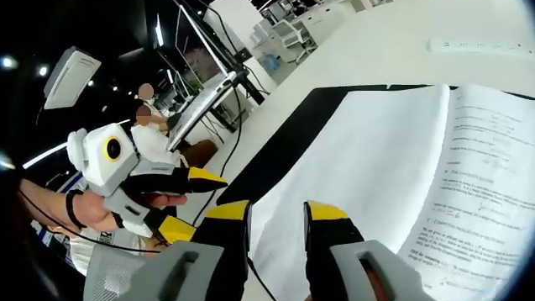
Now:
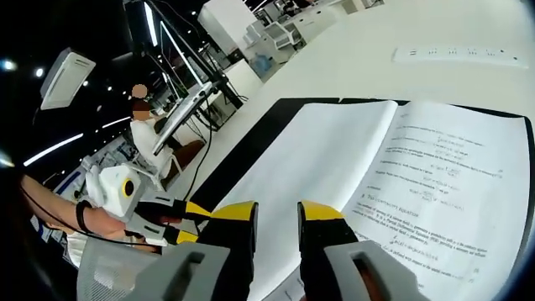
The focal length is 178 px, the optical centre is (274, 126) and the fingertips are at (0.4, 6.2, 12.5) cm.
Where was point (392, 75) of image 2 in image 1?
[431, 64]
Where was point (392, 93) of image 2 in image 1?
[437, 80]
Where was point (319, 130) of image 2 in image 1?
[373, 117]
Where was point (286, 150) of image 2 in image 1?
[337, 141]
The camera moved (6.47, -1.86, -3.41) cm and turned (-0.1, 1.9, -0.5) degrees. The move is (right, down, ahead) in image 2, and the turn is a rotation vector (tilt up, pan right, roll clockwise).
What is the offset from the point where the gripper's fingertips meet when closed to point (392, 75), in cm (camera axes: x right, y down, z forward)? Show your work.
Match in image 1: (431, 64)
Lens distortion: too large to triangulate
Depth by eye ≈ 23.1 cm
Right of the camera ≈ 19.1 cm
Down from the camera ≈ -8.3 cm
Offset = (right, down, depth) - fingertips = (19.1, -8.3, 23.1) - (0.4, 6.2, 12.5) = (18.7, -14.5, 10.6) cm
If I closed now, would that point be between the fingertips? no
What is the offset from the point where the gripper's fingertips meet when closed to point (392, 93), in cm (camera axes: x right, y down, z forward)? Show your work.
Match in image 1: (437, 80)
Lens distortion: too large to triangulate
Depth by eye ≈ 20.6 cm
Right of the camera ≈ 16.6 cm
Down from the camera ≈ -4.6 cm
Offset = (right, down, depth) - fingertips = (16.6, -4.6, 20.6) - (0.4, 6.2, 12.5) = (16.2, -10.8, 8.1) cm
If I closed now, would that point be between the fingertips? no
